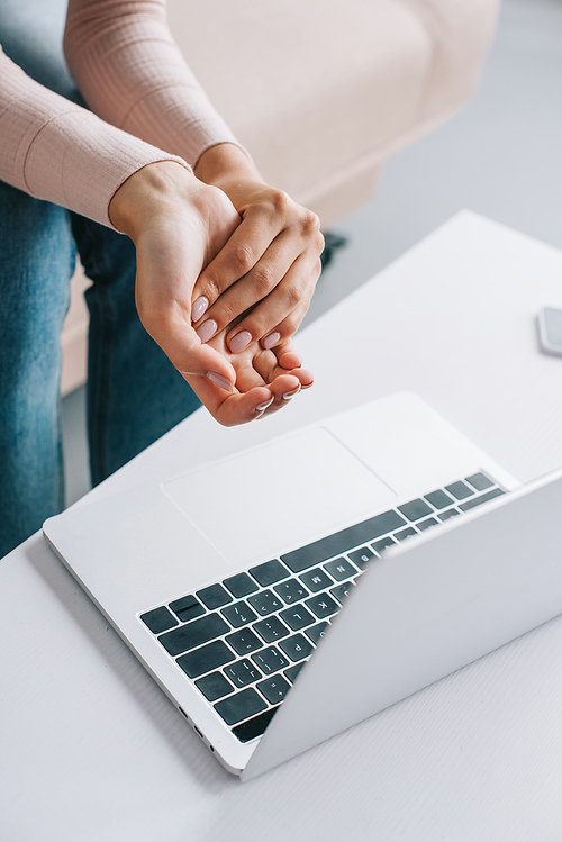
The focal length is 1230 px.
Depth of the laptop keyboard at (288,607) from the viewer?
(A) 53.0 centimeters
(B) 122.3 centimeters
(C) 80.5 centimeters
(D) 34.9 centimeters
C
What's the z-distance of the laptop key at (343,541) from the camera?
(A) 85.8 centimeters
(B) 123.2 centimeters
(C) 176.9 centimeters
A
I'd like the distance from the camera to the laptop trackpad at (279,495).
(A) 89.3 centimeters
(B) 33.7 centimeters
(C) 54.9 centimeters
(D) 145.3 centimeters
A
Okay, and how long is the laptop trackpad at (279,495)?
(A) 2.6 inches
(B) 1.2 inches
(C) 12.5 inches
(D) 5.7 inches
D
